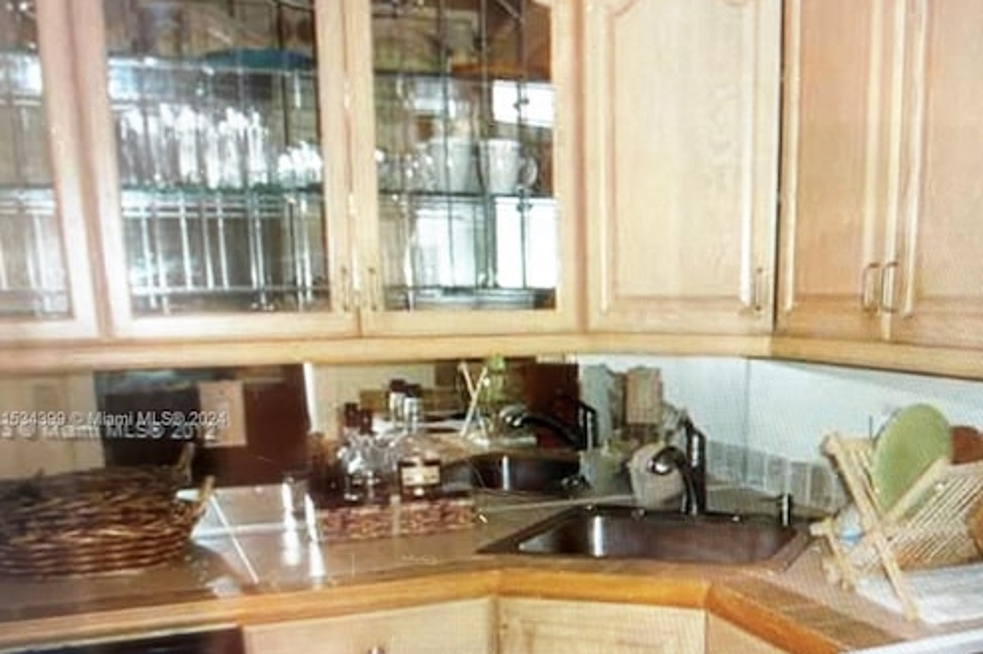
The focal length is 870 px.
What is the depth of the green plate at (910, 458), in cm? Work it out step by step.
Endpoints: (872, 487), (949, 422)
Actual span ≈ 15.2 cm
Apparent span = √((949 − 872)² + (487 − 422)²) = 101 px
Depth = focal length × actual span ÷ apparent span = 870 × 15.2 ÷ 101 = 130.9 cm
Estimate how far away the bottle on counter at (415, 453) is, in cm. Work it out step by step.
Endpoints: (417, 396), (419, 498)
Actual span ≈ 19.8 cm
Apparent span = √((419 − 417)² + (498 − 396)²) = 102 px
Depth = focal length × actual span ÷ apparent span = 870 × 19.8 ÷ 102 = 168.9 cm
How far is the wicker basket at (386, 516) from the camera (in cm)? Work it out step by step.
Endpoints: (314, 526), (477, 507)
Actual span ≈ 30.0 cm
Apparent span = √((477 − 314)² + (526 − 507)²) = 164 px
Depth = focal length × actual span ÷ apparent span = 870 × 30.0 ÷ 164 = 159.1 cm
